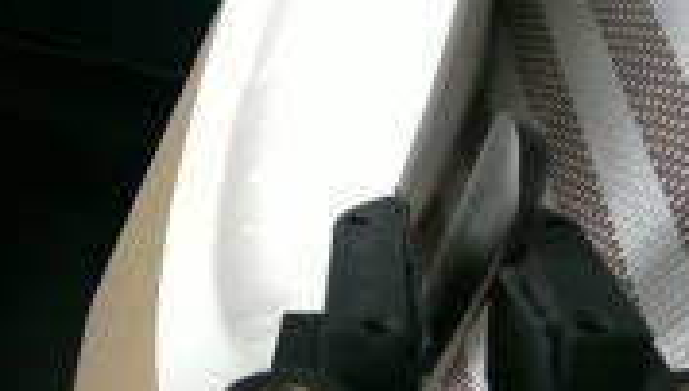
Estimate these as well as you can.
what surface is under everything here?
a striped woven placemat on a table
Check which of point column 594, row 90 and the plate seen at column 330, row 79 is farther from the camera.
The plate seen at column 330, row 79 lies farther out.
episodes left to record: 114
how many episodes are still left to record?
There are 114 episodes left to record.
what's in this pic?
A black gripper is holding a flat metal piece with a rounded end, beside a shiny white dish on a striped woven mat.
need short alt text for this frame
Gripper holding rounded metal utensil by white dish
